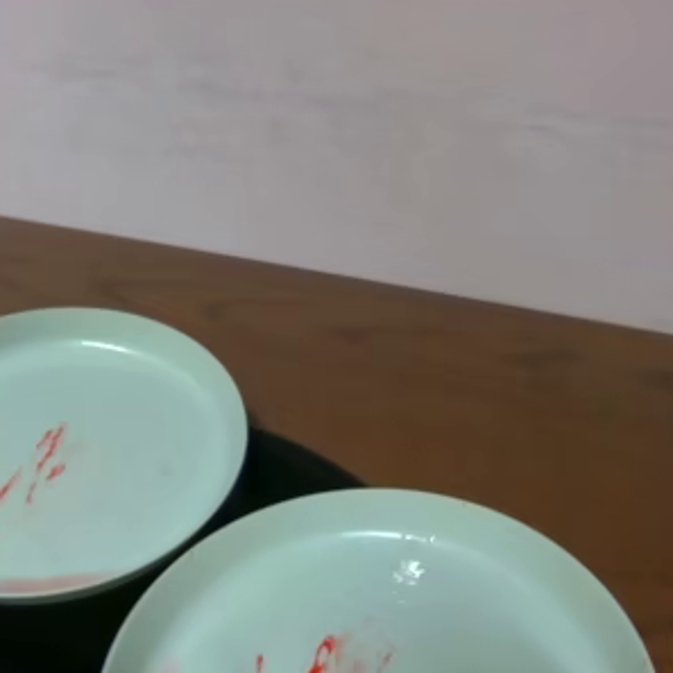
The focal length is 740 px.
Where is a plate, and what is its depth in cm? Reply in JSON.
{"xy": [377, 640], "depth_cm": 27.9}
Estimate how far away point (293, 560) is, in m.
0.309
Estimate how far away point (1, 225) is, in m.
0.667
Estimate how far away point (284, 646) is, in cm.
27.7
